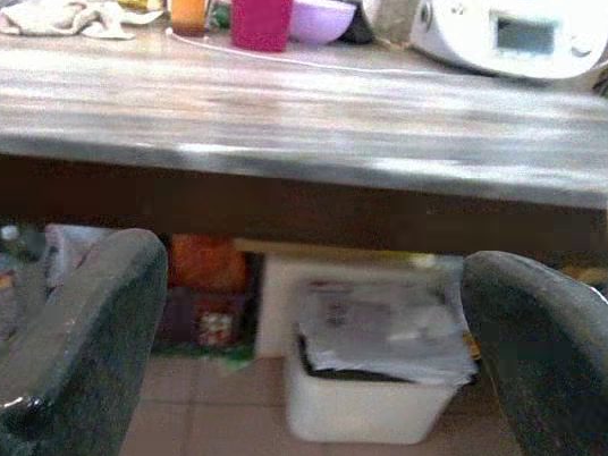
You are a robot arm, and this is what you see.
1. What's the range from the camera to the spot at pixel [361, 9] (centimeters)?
About 81.2 cm.
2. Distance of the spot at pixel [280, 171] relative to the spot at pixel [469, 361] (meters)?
About 0.630 m.
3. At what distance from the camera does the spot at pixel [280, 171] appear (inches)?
About 13.6 in.
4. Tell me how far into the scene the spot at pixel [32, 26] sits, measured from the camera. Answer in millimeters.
About 544 mm.
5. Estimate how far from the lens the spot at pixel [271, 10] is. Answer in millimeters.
About 626 mm.
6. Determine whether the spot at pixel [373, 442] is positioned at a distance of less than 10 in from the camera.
No.
